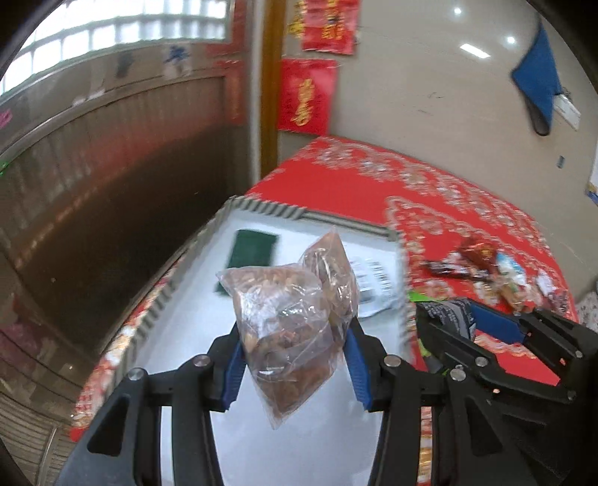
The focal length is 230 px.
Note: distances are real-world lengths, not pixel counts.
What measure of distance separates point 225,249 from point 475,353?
0.846 feet

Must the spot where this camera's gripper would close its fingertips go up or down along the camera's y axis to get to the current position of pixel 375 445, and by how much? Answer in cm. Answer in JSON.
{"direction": "down", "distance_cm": 11.8}

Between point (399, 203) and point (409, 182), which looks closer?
point (399, 203)

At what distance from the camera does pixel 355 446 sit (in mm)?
131

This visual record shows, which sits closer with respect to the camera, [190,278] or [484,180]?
[190,278]

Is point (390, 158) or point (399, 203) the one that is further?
point (390, 158)

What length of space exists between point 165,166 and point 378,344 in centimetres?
49.8

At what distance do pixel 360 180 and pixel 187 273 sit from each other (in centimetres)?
36.2

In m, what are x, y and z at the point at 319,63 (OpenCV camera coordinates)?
(0.071, -0.577, 0.501)

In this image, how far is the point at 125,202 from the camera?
0.34 meters

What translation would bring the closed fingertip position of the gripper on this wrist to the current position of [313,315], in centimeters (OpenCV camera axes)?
(0.8, -1.0, -3.7)

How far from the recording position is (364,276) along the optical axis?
22.7 centimetres

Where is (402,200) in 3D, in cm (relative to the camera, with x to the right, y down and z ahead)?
(20.2, -10.7, 39.1)

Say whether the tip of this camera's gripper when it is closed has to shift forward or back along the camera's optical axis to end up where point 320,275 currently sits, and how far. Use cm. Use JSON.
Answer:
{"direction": "back", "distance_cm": 1.9}

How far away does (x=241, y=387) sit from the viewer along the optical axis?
0.16 m

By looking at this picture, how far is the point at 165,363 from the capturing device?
0.17 metres

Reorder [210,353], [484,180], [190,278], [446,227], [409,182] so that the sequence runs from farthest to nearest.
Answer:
[484,180], [409,182], [446,227], [190,278], [210,353]

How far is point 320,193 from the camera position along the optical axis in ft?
1.23

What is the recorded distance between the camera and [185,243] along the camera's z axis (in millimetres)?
561

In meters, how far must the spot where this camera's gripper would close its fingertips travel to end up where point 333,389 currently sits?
0.09

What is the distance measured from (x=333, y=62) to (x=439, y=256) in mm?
609

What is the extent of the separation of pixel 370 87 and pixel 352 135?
0.569 feet

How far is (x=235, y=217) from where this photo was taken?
0.29 m

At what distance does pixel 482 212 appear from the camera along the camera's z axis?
0.42m

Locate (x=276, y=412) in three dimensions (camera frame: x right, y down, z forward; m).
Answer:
(-0.009, 0.073, 0.090)

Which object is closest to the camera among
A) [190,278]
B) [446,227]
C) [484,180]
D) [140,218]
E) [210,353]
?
[210,353]

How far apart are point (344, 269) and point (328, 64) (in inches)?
27.06
